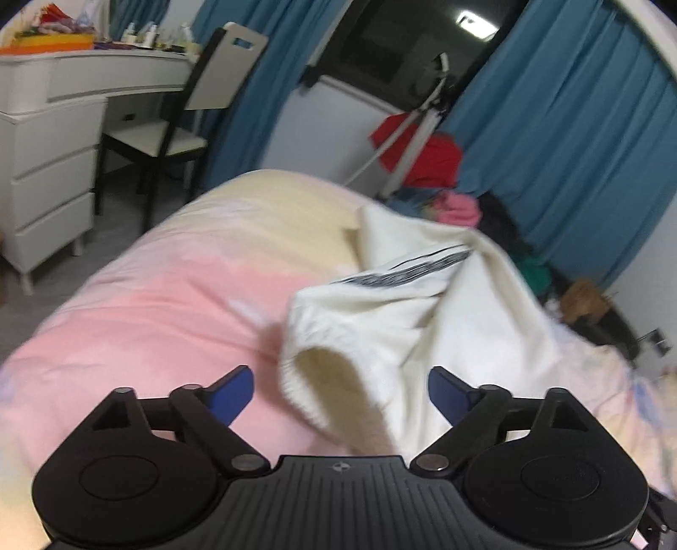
Q1. So how far is the point at (254, 219) from the point at (336, 114)? (in feet)
A1. Around 4.9 ft.

Q2. So how far is the point at (590, 287) from the point at (210, 223)? (in feet)
A2. Around 6.7 ft.

Q3. So how far is the point at (485, 183) from the point at (115, 114)? (in feet)
A3. Around 6.8 ft.

Q4. What depth does the camera see the point at (485, 183) at? (in feet)
A4. Around 5.4 ft.

Q5. the camera and the point at (210, 223) less than 1 ft apart?
A5. No.

